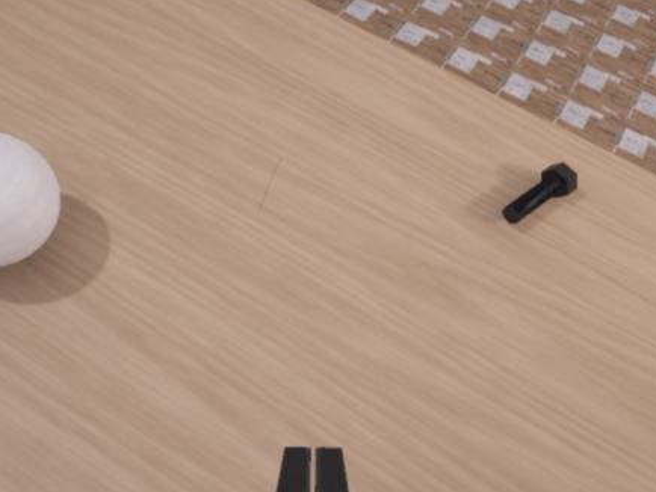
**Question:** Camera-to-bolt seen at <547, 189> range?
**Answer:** 38.0 cm.

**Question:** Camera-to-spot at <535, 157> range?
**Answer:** 41.0 cm.

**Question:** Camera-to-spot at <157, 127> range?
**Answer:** 38.6 cm.

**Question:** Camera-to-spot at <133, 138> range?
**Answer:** 38.0 cm.

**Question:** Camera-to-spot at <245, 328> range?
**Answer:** 32.8 cm.

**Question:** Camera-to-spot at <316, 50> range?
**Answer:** 43.6 cm.

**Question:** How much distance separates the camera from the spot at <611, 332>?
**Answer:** 35.2 cm.

